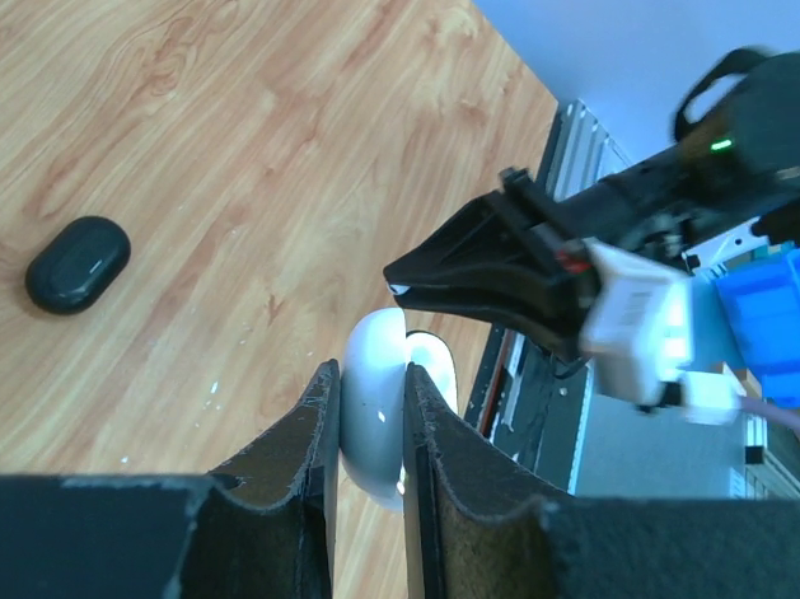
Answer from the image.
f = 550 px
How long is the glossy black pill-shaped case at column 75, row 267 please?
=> 0.065 metres
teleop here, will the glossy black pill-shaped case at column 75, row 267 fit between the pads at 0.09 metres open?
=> yes
